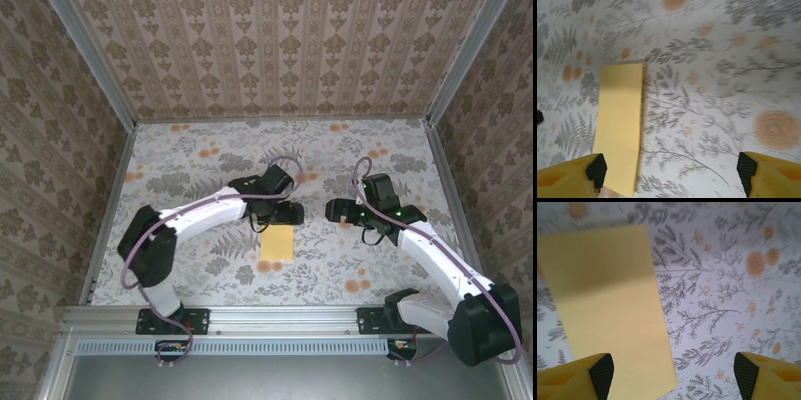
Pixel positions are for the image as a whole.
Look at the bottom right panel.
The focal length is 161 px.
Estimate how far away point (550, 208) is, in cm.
14.4
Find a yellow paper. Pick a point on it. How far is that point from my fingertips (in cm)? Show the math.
Where the fingertips would meet: pixel (673, 359), depth: about 9.4 cm
Yellow paper: pixel (611, 321), depth: about 17.6 cm
Forward = object depth - fingertip depth = 17.6 - 9.4 = 8.2 cm
Right of the fingertips: about -6.6 cm
Down from the fingertips: about -1.2 cm
Straight-line distance = sqrt(forward^2 + right^2 + down^2) = sqrt(8.2^2 + (-6.6)^2 + (-1.2)^2) = 10.6 cm
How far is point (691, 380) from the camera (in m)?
0.23
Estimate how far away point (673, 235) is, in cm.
19.1
